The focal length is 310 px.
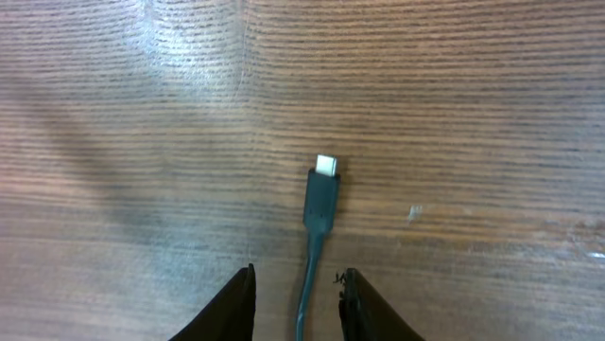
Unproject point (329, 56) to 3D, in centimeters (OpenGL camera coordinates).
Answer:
(1.1, 4.0, -10.9)

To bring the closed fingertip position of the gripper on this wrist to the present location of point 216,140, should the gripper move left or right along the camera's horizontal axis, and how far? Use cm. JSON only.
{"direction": "left", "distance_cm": 3.4}

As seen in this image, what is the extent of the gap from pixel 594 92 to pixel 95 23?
18.1 cm

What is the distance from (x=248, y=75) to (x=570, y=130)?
0.372 feet

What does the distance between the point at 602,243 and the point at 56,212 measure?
0.763 feet

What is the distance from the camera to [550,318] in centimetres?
12.0

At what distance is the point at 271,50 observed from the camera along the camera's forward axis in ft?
0.368

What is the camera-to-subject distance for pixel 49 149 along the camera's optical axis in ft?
0.462

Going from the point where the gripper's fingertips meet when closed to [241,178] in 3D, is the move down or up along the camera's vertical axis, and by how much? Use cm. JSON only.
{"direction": "up", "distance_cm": 3.1}

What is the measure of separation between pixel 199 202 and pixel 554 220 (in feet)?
0.453

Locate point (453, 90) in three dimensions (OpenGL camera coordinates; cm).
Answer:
(5.3, 2.7, -10.5)

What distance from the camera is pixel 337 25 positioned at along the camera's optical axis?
10.6 centimetres

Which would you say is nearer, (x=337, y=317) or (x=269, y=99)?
(x=269, y=99)

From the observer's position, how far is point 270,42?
0.365 feet

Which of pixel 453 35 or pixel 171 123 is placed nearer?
pixel 453 35

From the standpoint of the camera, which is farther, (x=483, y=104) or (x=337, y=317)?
(x=337, y=317)

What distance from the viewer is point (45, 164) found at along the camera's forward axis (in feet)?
0.471

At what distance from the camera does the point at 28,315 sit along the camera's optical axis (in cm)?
17.3

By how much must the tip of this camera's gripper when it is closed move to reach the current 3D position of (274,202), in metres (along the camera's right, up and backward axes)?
(-0.010, 0.021, -0.033)

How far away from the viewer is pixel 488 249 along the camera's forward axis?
0.384 feet

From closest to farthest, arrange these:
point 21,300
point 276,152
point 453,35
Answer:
point 453,35 < point 276,152 < point 21,300

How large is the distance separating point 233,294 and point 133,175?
9.0 cm

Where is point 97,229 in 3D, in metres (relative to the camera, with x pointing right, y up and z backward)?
(-0.098, -0.029, -0.148)

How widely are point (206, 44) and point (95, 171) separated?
0.259 ft

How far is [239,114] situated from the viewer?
12.0 centimetres

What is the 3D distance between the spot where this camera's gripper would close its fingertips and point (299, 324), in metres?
0.058

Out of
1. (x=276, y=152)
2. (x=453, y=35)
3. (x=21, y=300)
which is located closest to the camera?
(x=453, y=35)
